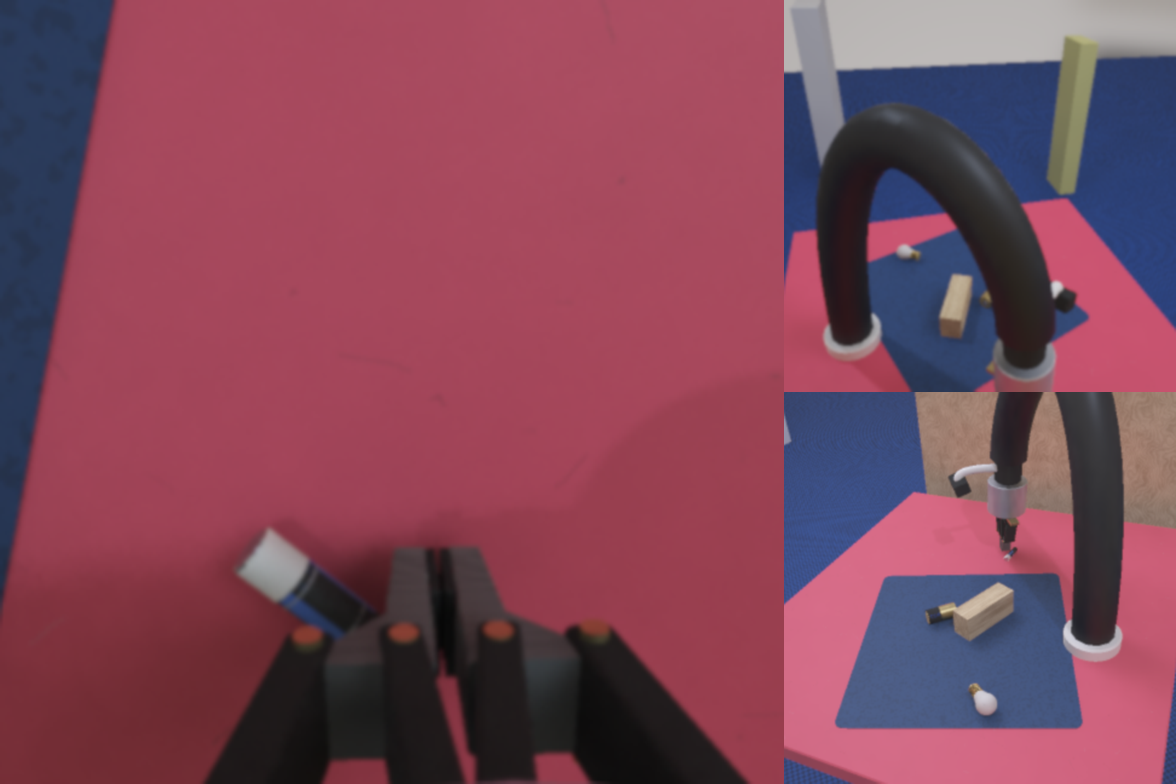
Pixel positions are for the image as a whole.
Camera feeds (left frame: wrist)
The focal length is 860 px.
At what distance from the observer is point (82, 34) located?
143 mm

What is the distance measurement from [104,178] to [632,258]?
95 millimetres

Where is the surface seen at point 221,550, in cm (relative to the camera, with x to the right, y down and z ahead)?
(-3.4, 3.2, 17.1)

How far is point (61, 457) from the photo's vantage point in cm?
16.4

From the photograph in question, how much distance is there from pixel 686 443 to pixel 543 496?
0.099 ft

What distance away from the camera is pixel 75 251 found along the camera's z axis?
154 millimetres

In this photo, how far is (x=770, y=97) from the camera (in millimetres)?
154

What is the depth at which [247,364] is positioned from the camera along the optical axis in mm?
161

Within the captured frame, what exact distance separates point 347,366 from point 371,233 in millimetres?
25

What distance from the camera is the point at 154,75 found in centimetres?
14.7

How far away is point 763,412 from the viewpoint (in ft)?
0.559

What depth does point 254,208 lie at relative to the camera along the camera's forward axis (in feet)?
0.504

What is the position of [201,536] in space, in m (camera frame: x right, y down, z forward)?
(-0.038, 0.029, 0.170)

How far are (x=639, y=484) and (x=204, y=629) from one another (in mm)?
94
